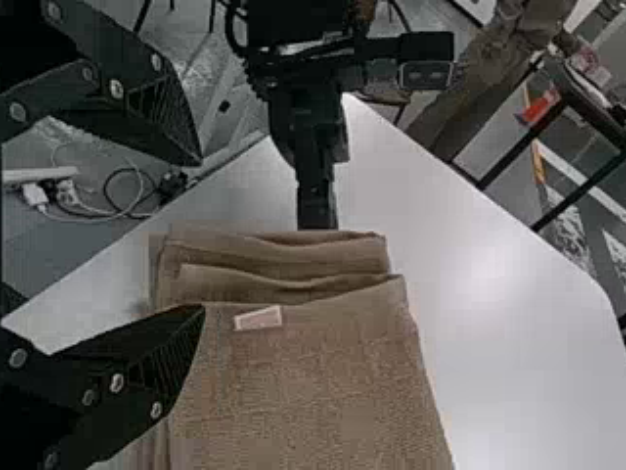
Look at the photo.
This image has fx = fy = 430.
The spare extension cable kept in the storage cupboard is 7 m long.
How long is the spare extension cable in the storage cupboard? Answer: The spare extension cable is 7 m long.
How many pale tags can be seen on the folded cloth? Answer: There is one pale tag on the cloth.
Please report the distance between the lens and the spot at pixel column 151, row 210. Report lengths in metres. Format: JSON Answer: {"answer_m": 1.46}
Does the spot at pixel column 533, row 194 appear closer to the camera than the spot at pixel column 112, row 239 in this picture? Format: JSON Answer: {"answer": false}
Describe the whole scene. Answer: A folded brown cloth lies on a white table, with black gripper jaws at the left edge and another black robot arm reaching in from the top. Behind the table are cables and a power strip on a grey floor. Someone's legs and a dark metal frame are visible at the upper right.
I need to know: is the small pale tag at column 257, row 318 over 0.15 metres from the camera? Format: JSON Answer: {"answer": true}
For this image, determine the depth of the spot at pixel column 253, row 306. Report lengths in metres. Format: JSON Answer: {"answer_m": 0.28}
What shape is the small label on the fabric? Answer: Roughly rectangular
